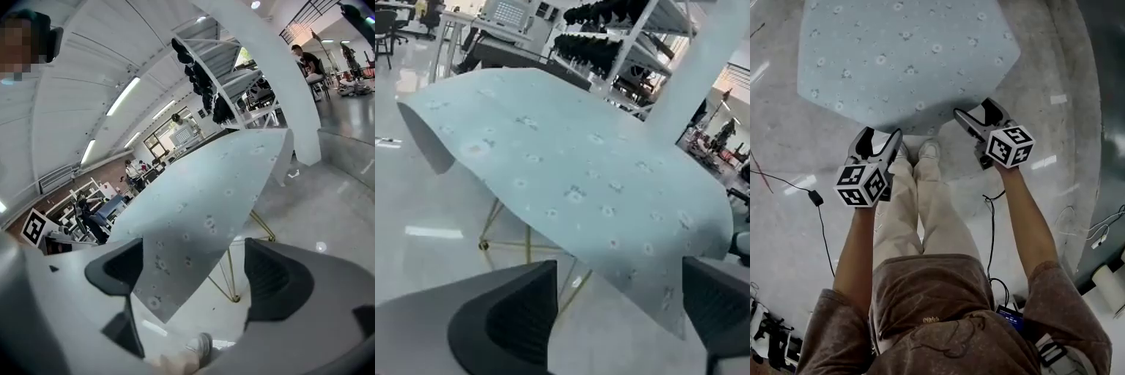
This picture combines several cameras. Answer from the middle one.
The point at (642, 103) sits 271.8 cm from the camera.
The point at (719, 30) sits 65.7 cm from the camera.
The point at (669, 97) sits 107.3 cm from the camera.
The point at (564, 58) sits 216.3 cm from the camera.
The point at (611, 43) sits 98.2 cm from the camera.
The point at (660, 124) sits 119.6 cm from the camera.
